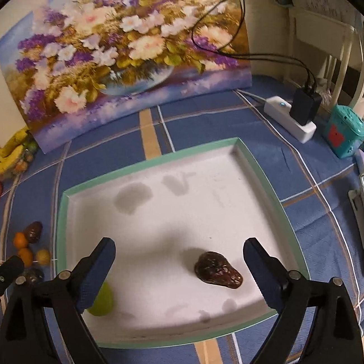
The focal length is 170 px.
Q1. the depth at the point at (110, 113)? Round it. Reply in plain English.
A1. About 36cm.

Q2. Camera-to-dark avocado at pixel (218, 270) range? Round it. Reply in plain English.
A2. About 15cm from the camera.

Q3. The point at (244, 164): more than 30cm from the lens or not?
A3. Nope.

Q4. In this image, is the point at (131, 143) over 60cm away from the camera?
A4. Nope.

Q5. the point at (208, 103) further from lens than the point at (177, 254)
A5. Yep.

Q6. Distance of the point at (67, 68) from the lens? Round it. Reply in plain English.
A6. Maybe 25cm.

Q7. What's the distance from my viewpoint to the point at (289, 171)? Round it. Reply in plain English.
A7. Around 23cm.

